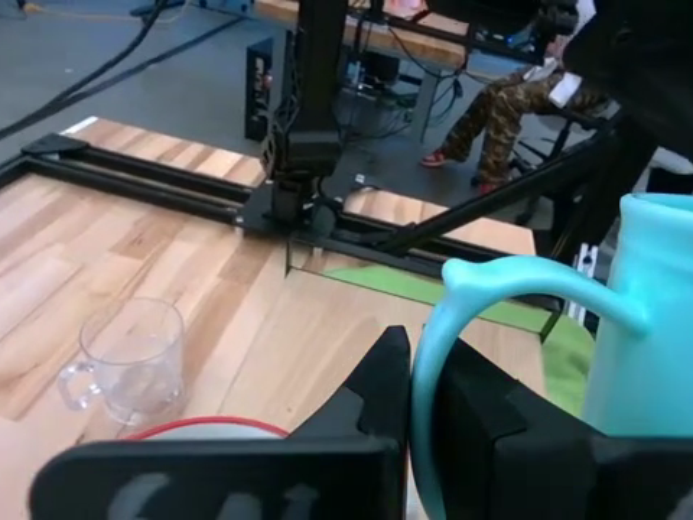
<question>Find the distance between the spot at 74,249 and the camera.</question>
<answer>56 cm.</answer>
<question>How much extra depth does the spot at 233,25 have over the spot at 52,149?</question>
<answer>348 cm.</answer>
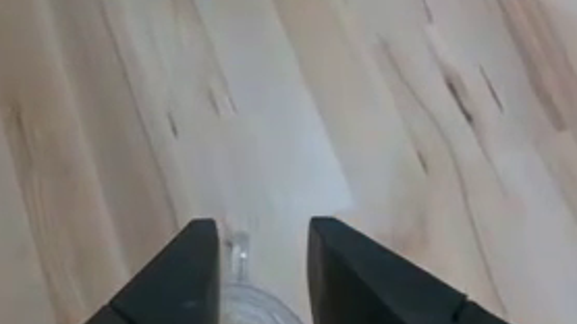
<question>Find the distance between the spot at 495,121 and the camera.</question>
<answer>40 cm.</answer>
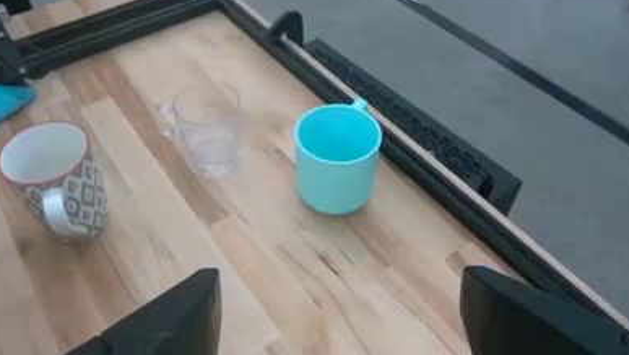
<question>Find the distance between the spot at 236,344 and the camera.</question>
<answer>47 cm.</answer>
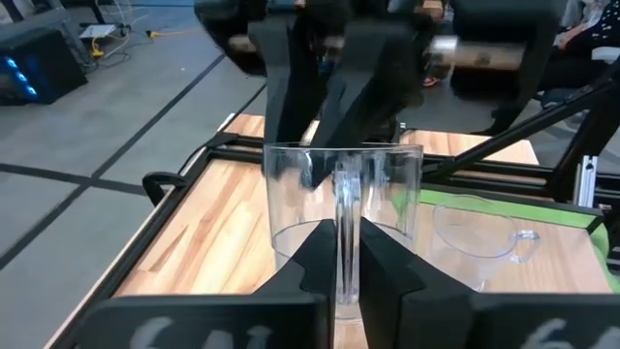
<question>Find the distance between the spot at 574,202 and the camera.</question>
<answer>54 cm.</answer>
